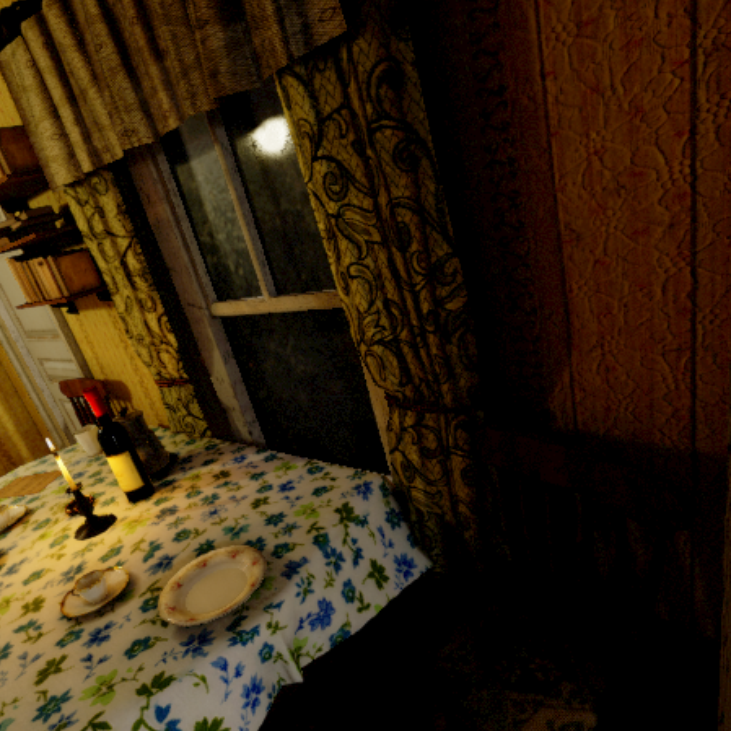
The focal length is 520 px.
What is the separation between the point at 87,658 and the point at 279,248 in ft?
4.61

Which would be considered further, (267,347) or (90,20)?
(267,347)

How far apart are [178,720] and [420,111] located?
145 cm

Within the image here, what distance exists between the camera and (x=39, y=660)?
128 centimetres

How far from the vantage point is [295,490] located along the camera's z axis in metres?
1.79

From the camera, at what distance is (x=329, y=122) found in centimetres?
132

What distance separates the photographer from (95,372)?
3450 mm

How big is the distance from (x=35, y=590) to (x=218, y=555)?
2.15 ft

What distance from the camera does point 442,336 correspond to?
1337 mm

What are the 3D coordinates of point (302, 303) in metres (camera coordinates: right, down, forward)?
(-0.23, -0.21, 1.92)

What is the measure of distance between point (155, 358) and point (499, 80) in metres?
1.86

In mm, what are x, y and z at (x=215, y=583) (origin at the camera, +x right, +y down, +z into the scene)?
(-416, 609, 1388)

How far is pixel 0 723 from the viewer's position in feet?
3.65

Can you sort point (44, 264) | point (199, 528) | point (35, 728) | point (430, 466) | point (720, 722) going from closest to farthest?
1. point (720, 722)
2. point (35, 728)
3. point (430, 466)
4. point (199, 528)
5. point (44, 264)

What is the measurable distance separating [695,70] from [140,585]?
1786 mm

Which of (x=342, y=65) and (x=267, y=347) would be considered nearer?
(x=342, y=65)

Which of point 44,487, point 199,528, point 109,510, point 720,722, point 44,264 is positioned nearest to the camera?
point 720,722

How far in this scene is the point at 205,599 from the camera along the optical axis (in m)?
1.33

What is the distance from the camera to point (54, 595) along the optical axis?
1.54 meters

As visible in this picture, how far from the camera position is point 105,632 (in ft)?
4.34

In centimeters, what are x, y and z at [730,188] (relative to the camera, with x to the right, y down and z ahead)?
(68, -32, 101)

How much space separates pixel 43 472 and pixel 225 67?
2167 mm

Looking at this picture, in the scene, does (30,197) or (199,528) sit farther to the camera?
(30,197)
